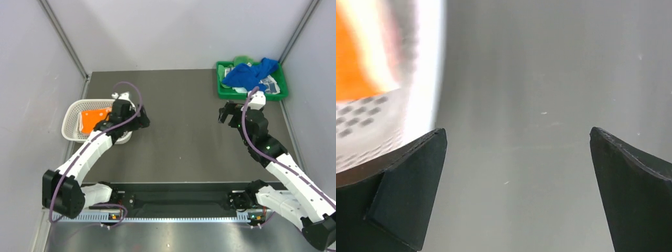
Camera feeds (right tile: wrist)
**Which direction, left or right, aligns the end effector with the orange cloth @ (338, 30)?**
Left!

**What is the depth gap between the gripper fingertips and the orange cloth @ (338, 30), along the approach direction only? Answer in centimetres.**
It's 7.2 centimetres.

